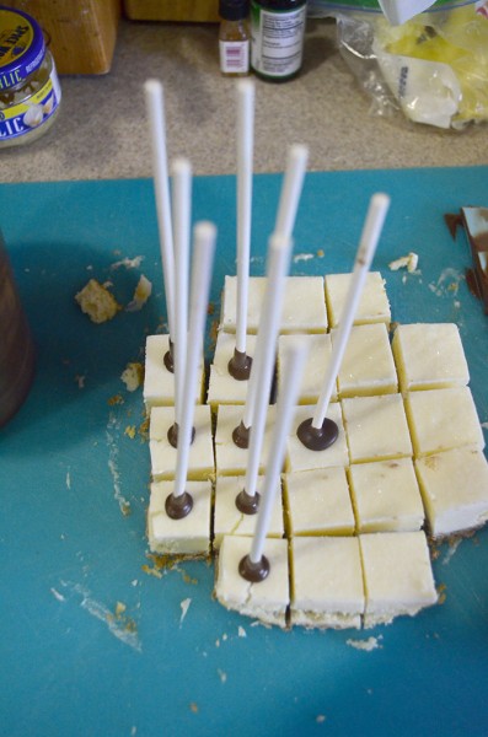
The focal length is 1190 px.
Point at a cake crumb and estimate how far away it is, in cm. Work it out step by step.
Location: (97, 302)
Opposite edges: (84, 286), (112, 318)
Apparent size = sqrt((112 - 84)**2 + (318 - 286)**2) = 43 px
Actual size ~ 2.1 cm
Depth = focal length * actual size / apparent size = 1190 * 2.1 / 43 = 58.1 cm
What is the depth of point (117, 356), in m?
0.59
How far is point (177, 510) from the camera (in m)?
0.52
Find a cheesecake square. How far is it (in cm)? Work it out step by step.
Location: (293, 310)
Opposite edges: (223, 304), (325, 306)
Apparent size = sqrt((325 - 223)**2 + (306 - 304)**2) = 102 px
Actual size ~ 4.9 cm
Depth = focal length * actual size / apparent size = 1190 * 4.9 / 102 = 57.2 cm
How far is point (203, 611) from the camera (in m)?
0.53
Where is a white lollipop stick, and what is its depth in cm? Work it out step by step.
Location: (279, 230)
Opposite edges: (245, 426), (299, 146)
Apparent size = sqrt((299 - 245)**2 + (426 - 146)**2) = 285 px
Actual size ~ 10.5 cm
Depth = focal length * actual size / apparent size = 1190 * 10.5 / 285 = 43.8 cm
